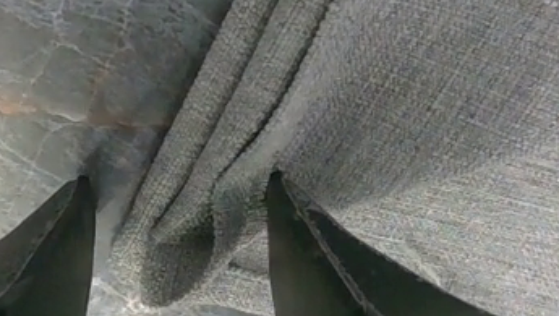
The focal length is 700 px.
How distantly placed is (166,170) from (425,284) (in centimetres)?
6.7

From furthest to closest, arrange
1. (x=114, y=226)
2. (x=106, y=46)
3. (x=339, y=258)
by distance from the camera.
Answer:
(x=114, y=226)
(x=106, y=46)
(x=339, y=258)

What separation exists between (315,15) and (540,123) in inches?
2.07

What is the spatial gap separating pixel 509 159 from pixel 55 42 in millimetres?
96

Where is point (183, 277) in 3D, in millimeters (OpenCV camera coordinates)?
(-22, 27, 161)

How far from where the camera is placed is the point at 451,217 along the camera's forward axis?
0.17 m

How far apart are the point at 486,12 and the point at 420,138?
1.11 inches

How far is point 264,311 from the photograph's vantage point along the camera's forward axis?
17.6 cm

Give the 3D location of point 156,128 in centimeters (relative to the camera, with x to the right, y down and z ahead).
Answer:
(-2.6, -0.6, 14.3)

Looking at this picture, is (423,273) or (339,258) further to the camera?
(423,273)

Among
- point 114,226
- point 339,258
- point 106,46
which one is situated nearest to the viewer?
point 339,258

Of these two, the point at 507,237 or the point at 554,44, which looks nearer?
the point at 554,44

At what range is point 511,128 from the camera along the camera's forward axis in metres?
0.15

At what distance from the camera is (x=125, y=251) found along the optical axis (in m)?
0.16

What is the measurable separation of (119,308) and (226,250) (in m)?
0.04

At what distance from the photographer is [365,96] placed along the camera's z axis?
14.2 cm

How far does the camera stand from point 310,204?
12.9 centimetres

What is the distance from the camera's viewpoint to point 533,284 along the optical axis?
0.18m

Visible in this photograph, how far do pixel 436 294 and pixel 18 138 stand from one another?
0.296 ft

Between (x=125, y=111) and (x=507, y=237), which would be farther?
(x=507, y=237)

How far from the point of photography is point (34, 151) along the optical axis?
0.14m

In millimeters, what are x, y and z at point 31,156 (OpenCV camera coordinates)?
(-53, 0, 143)

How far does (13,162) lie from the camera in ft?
0.47
